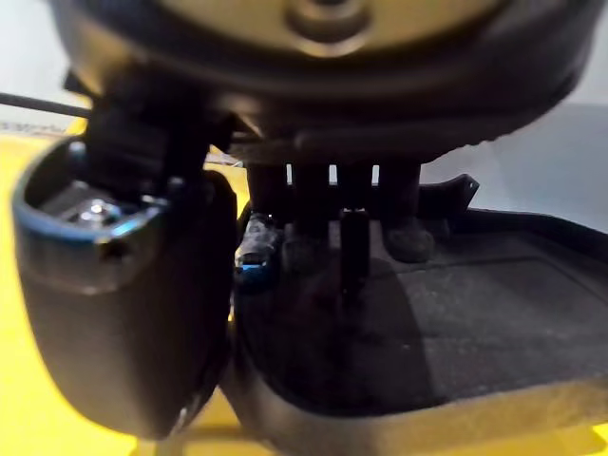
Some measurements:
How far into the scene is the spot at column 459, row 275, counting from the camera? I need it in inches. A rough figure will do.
5 inches
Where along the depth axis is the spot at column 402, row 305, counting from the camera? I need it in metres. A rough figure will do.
0.12 metres
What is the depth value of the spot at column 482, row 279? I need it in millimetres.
133 millimetres
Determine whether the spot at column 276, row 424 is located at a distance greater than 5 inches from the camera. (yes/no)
no
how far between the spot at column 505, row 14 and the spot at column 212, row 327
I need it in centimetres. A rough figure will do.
7 centimetres
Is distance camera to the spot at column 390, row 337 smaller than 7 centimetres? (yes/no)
no
